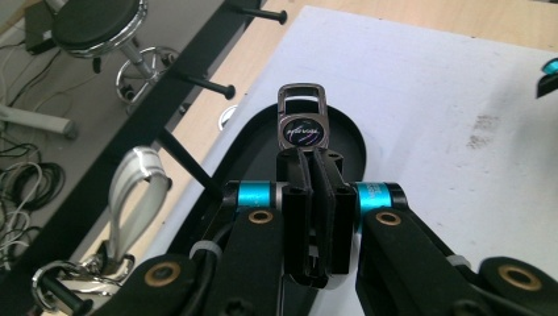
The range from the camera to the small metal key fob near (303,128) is 5.7 in.
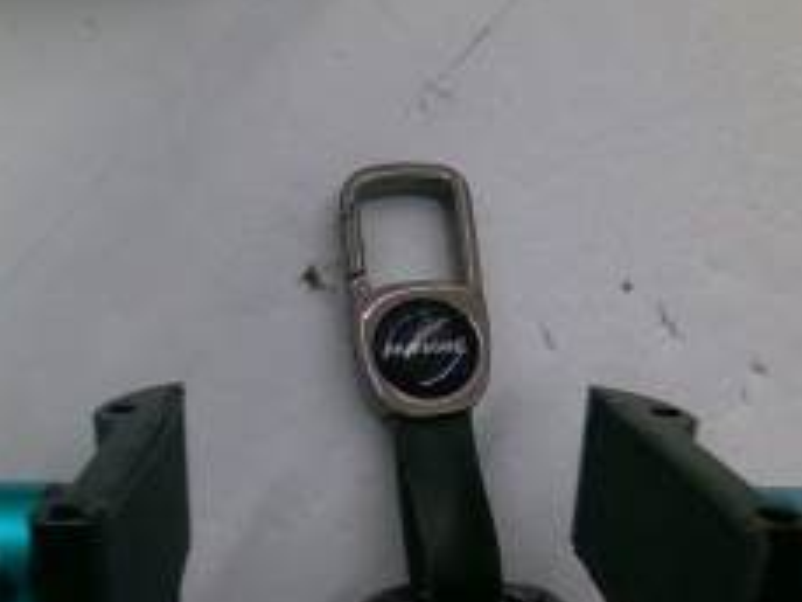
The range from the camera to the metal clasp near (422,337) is 4.5 in.
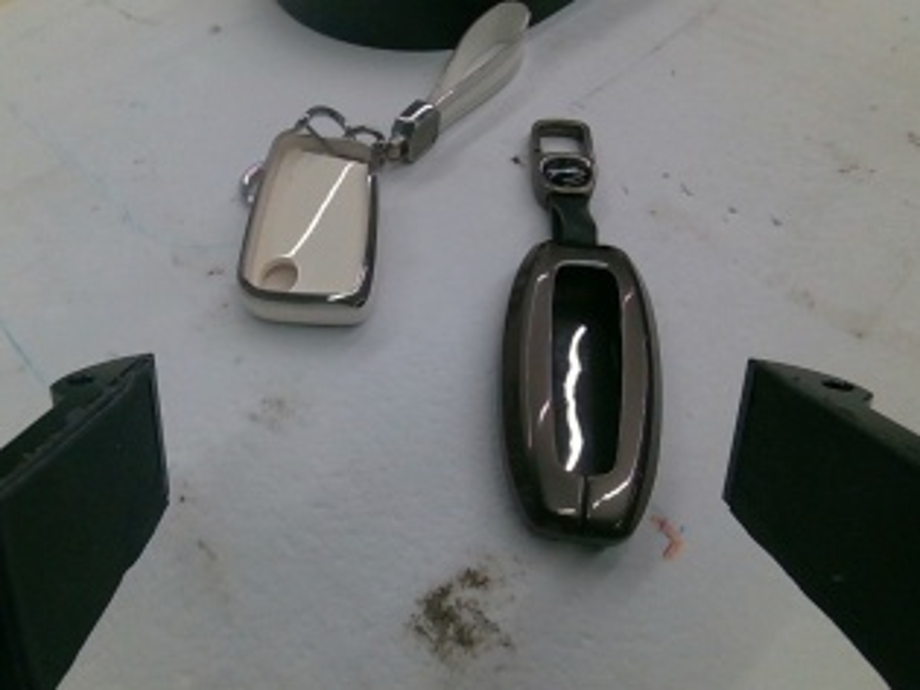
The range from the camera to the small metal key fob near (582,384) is 6.5 in.
